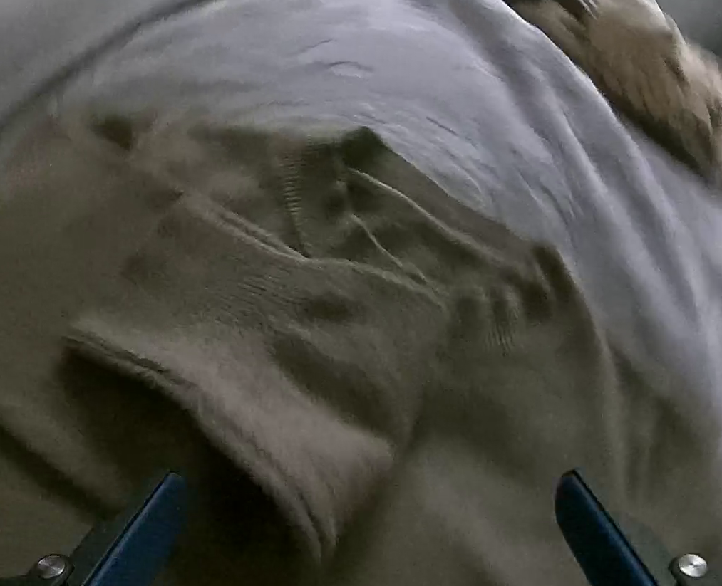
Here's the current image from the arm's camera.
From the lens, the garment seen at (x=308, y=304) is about 16.2cm away.
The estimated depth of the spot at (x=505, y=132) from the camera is 25.7cm.
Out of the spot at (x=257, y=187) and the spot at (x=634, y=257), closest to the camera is the spot at (x=257, y=187).
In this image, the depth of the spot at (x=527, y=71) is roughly 29.3cm.
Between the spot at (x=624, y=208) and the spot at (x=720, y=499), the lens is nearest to the spot at (x=720, y=499).
